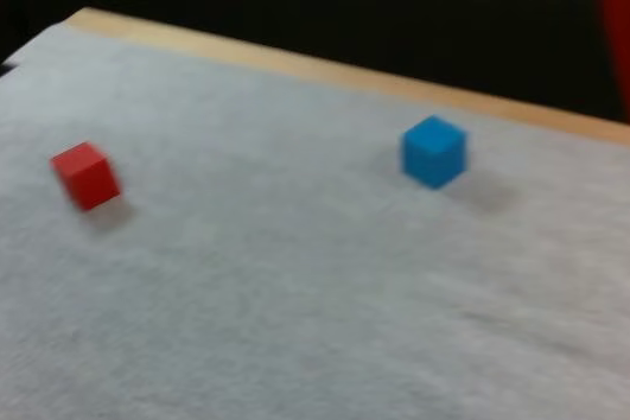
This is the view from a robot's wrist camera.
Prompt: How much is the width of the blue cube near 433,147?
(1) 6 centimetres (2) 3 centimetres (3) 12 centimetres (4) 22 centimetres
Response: 1

